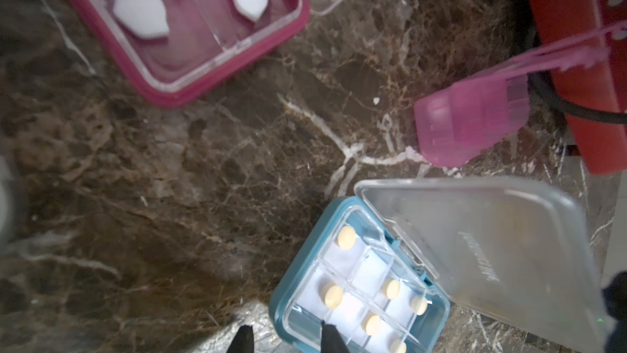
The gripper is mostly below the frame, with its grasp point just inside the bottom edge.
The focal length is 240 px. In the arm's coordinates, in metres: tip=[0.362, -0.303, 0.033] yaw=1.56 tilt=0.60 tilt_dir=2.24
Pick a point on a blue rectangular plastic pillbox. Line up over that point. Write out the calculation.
Blue rectangular plastic pillbox: pixel (356, 301)
Where the gripper would land: (285, 339)
Error right in the picture ≈ 0.051 m
Error up in the picture ≈ -0.002 m
Picture right, in the arm's axes = (cos(yaw), sin(yaw)) = (cos(1.56), sin(1.56)) = (0.011, 1.000)
Picture up, in the arm's axes = (-sin(yaw), cos(yaw)) = (-1.000, 0.011)
Move = error right * picture right + error up * picture up = 0.051 * (0.011, 1.000) + (-0.002) * (-1.000, 0.011) = (0.003, 0.051) m
Target = tip + move = (0.362, -0.303) + (0.003, 0.051) = (0.365, -0.252) m
Distance to move = sqrt(0.003^2 + 0.051^2) = 0.051 m
Lined up to begin with (within 0.02 m)? 0.051 >= 0.02, so no
